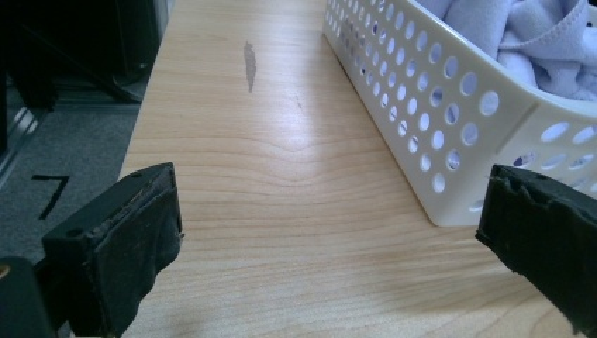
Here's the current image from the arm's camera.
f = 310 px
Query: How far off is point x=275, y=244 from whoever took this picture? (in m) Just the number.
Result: 0.134
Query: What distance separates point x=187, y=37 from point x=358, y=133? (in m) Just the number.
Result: 0.181
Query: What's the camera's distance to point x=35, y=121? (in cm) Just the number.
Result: 106.3
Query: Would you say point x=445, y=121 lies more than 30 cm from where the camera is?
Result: no
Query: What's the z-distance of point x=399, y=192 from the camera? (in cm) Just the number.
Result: 17.2
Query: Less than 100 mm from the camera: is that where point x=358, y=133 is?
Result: no
